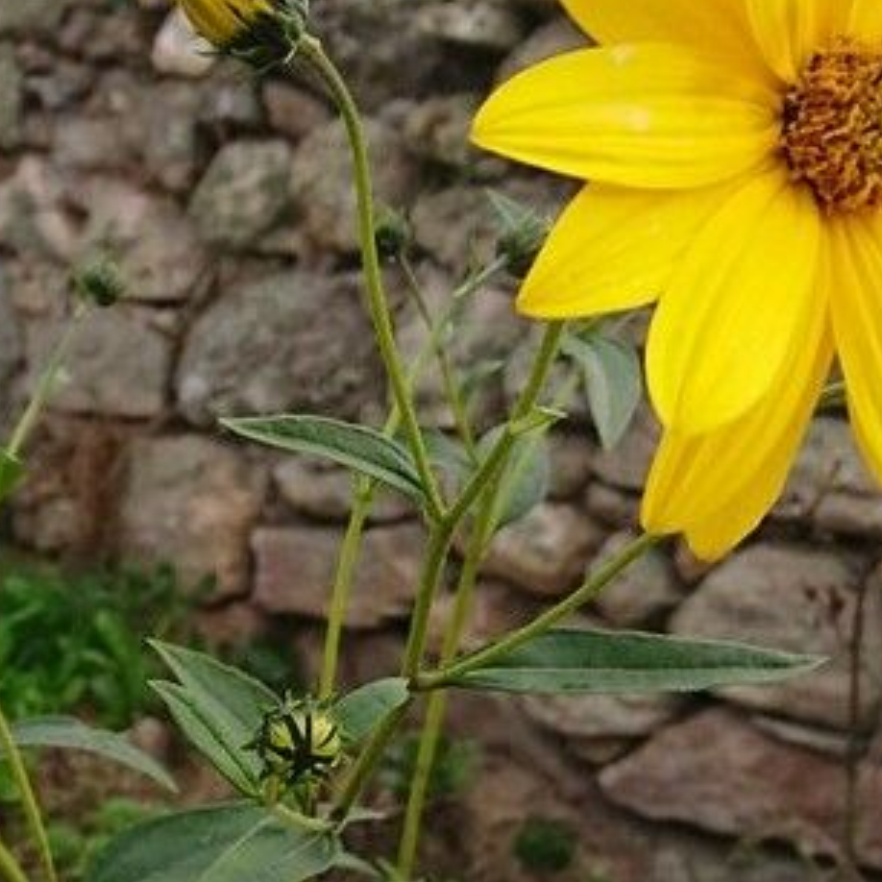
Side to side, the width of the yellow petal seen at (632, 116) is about 16 mm.
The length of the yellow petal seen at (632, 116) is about 34 mm.
